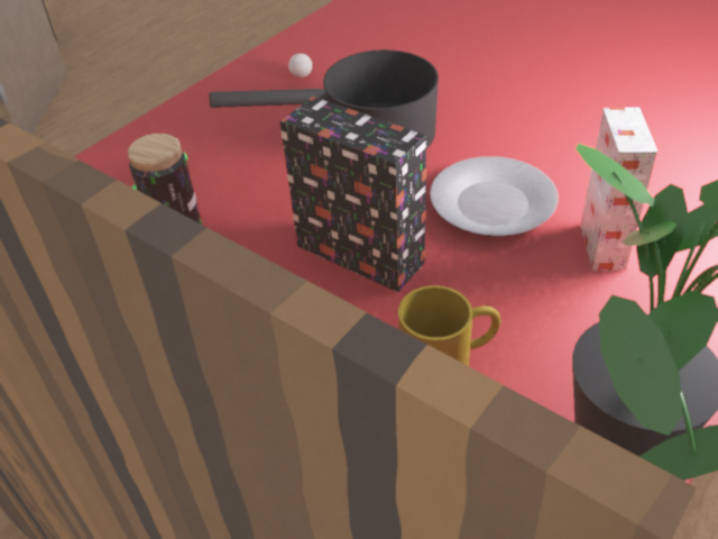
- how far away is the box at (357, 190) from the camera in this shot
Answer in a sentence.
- The depth is 870 mm.
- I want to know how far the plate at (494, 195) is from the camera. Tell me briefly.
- Around 1062 mm.
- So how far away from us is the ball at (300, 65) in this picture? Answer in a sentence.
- That's 1298 mm.
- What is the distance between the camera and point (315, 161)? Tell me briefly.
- Roughly 883 mm from the viewpoint.
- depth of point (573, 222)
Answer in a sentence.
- Point (573, 222) sits about 1020 mm away.
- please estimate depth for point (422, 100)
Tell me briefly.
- 1085 mm.
